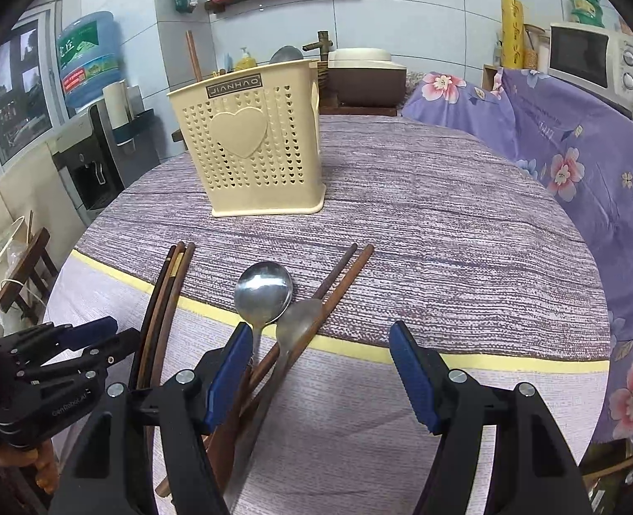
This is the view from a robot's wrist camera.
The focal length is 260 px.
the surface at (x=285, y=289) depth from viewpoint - 184 mm
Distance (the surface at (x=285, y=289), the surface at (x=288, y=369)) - 58 mm
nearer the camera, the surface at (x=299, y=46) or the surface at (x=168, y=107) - the surface at (x=168, y=107)
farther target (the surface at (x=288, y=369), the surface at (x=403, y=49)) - the surface at (x=403, y=49)
